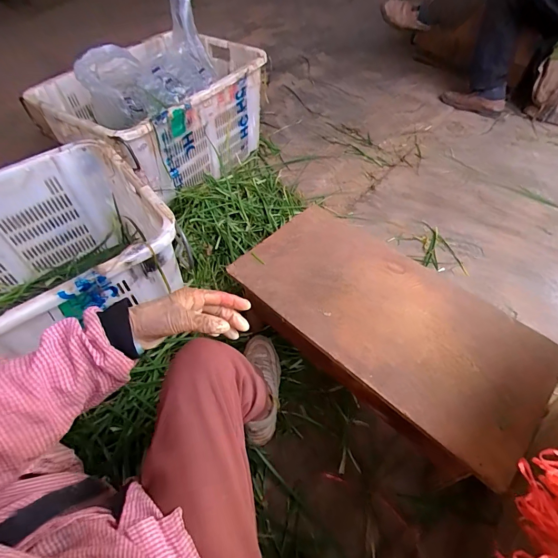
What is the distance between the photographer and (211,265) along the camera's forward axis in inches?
42.77

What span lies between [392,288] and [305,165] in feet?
2.873

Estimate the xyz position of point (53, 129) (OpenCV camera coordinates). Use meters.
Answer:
(-0.670, -0.444, 1.063)

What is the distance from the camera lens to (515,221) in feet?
4.143

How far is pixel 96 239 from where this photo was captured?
1.033 m

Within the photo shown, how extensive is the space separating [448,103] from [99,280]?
6.021ft

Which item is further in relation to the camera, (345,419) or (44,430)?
(345,419)

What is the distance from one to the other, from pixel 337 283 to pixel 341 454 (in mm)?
384

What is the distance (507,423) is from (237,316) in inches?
17.86

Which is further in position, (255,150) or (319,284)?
(255,150)

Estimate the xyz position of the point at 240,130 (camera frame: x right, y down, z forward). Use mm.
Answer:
(-142, -553, 1331)

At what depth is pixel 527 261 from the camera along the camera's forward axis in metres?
1.143

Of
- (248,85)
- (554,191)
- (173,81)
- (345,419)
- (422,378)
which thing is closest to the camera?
(422,378)

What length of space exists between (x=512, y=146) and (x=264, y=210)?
48.25 inches

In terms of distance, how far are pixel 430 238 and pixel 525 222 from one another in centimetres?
37.1

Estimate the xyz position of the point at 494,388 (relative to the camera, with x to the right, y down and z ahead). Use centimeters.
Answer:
(35.4, 17.9, 58.6)

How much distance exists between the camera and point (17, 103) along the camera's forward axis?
142.2 cm

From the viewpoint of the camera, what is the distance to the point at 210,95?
1.080m

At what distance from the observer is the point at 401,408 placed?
566mm

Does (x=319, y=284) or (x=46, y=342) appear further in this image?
(x=319, y=284)

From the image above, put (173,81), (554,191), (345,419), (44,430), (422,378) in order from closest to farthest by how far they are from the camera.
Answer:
(44,430) < (422,378) < (345,419) < (173,81) < (554,191)

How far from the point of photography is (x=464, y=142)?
159.7cm

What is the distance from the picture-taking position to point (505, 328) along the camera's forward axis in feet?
2.178
